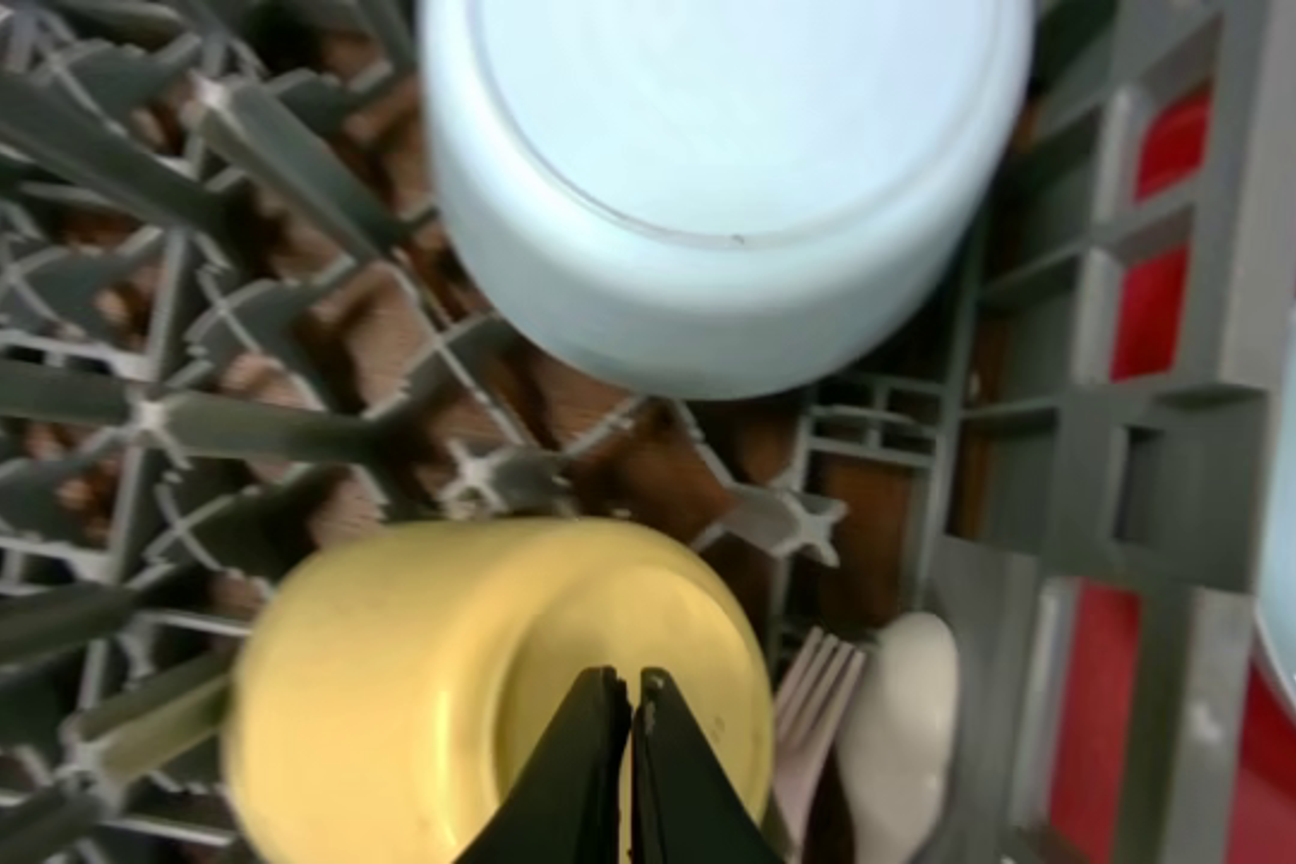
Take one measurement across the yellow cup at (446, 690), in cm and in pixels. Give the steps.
Actual size ≈ 8.5 cm
Edges: (228, 722), (756, 647)
Size in the image = √((756 - 228)² + (722 - 647)²) = 533 px
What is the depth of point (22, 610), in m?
0.166
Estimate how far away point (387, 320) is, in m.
0.213
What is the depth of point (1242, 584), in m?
0.109
